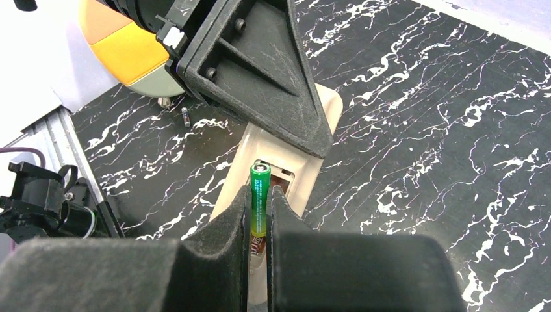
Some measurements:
- Figure out whether the spot at (299, 226) or the spot at (466, 254) is nearer the camera.
= spot at (299, 226)
- please estimate depth for the spot at (514, 56)
In cm, please. Number only.
= 46.3
- Identify the one closer to the camera: the spot at (485, 276) or the spot at (205, 15).
= spot at (205, 15)
